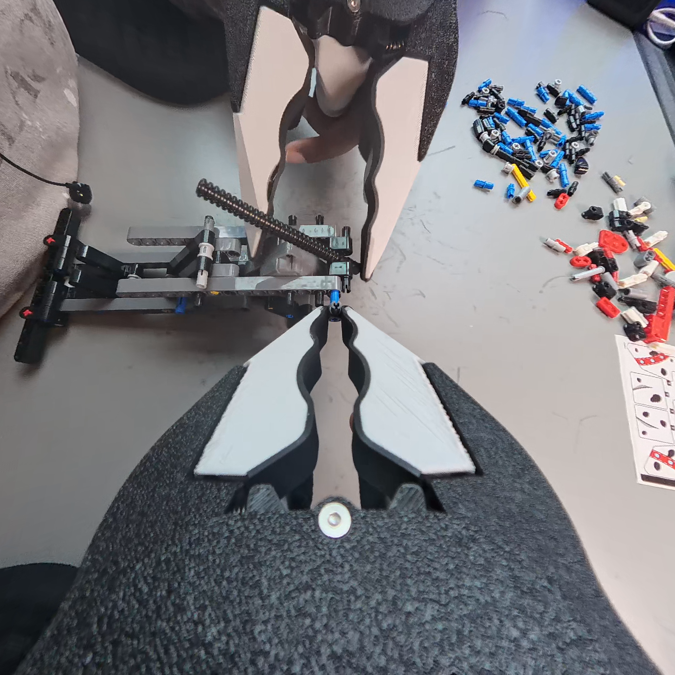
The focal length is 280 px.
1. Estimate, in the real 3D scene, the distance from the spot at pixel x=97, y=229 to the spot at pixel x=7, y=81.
7.9 centimetres
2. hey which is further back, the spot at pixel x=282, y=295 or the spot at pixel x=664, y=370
the spot at pixel x=664, y=370
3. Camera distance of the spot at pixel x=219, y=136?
23.4 centimetres
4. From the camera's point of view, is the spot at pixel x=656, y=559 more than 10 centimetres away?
yes
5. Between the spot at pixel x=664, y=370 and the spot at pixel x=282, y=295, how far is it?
29.3 centimetres
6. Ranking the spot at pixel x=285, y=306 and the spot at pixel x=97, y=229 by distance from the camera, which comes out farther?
the spot at pixel x=97, y=229
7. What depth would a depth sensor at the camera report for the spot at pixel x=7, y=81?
15.7 centimetres
